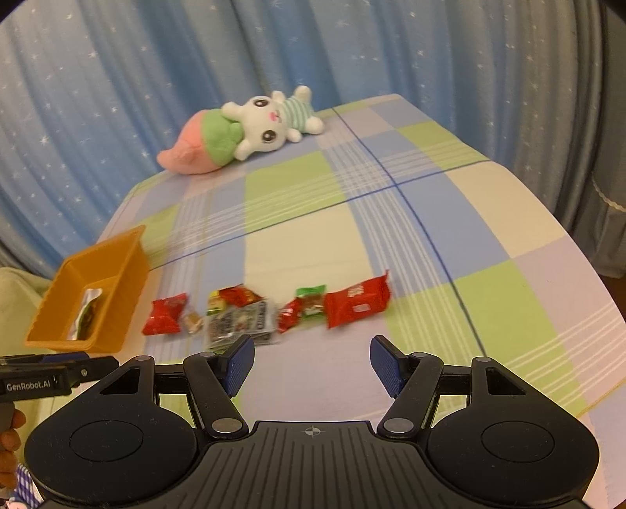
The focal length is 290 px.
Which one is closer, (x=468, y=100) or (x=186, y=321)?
(x=186, y=321)

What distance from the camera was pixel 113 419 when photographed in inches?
1.98

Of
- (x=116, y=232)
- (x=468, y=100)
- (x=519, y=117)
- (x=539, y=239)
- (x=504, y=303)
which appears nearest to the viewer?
(x=504, y=303)

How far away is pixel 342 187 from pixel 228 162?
1.041 ft

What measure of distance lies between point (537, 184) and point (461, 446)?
1396 millimetres

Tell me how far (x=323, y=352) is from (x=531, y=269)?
0.23 m

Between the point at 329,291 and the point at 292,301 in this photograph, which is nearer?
the point at 292,301

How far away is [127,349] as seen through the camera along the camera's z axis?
332 mm

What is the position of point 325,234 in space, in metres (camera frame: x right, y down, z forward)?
(0.016, -0.046, 0.363)

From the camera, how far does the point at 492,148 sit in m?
0.77

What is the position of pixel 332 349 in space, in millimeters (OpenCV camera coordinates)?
(19, 71, 261)

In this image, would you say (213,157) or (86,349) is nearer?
(86,349)

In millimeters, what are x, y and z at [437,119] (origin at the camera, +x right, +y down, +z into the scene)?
(410, -495, 803)

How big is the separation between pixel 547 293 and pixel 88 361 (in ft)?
1.33

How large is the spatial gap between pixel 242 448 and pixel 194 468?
11mm

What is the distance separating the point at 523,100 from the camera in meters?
0.75

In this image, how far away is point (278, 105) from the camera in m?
0.52

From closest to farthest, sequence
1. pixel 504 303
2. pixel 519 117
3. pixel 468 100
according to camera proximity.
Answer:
pixel 504 303
pixel 468 100
pixel 519 117

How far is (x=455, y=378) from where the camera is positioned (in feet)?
0.26

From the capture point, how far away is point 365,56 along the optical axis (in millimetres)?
601

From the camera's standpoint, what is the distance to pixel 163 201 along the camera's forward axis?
586 mm

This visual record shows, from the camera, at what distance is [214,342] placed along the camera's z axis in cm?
28.1

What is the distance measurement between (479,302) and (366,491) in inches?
9.91
